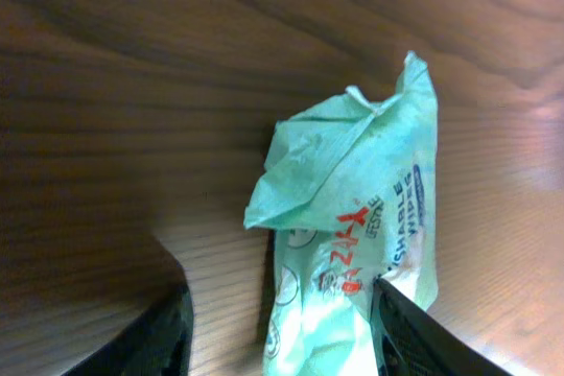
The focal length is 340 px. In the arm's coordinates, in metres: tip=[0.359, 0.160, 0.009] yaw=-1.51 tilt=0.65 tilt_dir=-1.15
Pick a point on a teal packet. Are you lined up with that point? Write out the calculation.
Teal packet: at (343, 197)
Going straight down, the gripper lands at: (241, 285)
Offset right in the picture ~ 0.021 m
Offset up in the picture ~ 0.031 m
Picture right, in the arm's axes = (cos(yaw), sin(yaw)) = (cos(-1.51), sin(-1.51)) = (0.061, -0.998)
Picture up, in the arm's axes = (-sin(yaw), cos(yaw)) = (0.998, 0.061)
Move = offset right * picture right + offset up * picture up = 0.021 * (0.061, -0.998) + 0.031 * (0.998, 0.061) = (0.032, -0.019) m
Goal = tip + move = (0.359, 0.160) + (0.032, -0.019) = (0.391, 0.141) m
Length of the move = sqrt(0.032**2 + (-0.019)**2) = 0.037 m
Lined up (within 0.02 m)? 0.037 >= 0.02, so no
